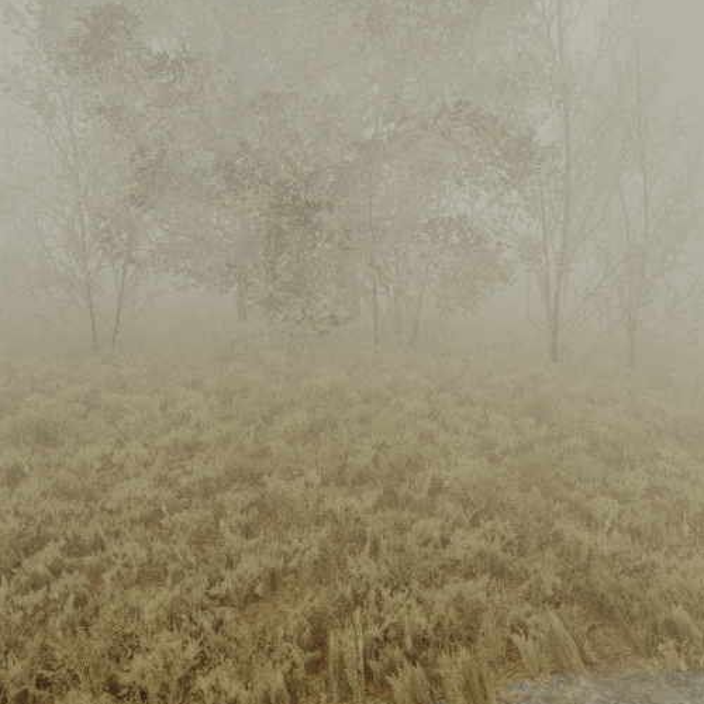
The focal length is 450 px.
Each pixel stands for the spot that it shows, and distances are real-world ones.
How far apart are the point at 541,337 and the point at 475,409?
7.06m

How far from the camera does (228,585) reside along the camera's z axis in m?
4.68

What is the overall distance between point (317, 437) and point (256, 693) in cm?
493

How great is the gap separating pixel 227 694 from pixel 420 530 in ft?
8.44

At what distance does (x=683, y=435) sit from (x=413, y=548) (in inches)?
223

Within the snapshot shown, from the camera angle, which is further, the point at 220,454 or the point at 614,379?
the point at 614,379

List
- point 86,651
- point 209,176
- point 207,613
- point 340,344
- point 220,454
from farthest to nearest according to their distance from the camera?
point 340,344 → point 209,176 → point 220,454 → point 207,613 → point 86,651

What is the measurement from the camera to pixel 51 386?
1071cm

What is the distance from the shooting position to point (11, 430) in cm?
828

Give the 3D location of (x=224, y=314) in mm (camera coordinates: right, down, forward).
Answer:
(-4573, -1401, 16464)

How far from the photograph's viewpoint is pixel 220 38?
13.2 metres

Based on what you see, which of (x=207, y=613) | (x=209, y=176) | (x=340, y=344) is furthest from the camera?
(x=340, y=344)

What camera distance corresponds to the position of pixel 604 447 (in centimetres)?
757

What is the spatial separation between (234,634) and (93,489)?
398 cm

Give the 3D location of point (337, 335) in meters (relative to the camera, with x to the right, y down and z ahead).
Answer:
(-0.42, -0.52, 13.57)

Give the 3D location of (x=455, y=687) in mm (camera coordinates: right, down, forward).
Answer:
(761, 2422, 3428)

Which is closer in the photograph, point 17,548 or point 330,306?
point 17,548

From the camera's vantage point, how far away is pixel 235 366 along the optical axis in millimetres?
11561

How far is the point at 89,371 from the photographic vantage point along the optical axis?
36.7ft

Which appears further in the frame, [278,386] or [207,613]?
[278,386]

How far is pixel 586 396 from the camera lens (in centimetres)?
989

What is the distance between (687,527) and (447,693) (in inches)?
150

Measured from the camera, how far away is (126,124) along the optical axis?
11.0 metres
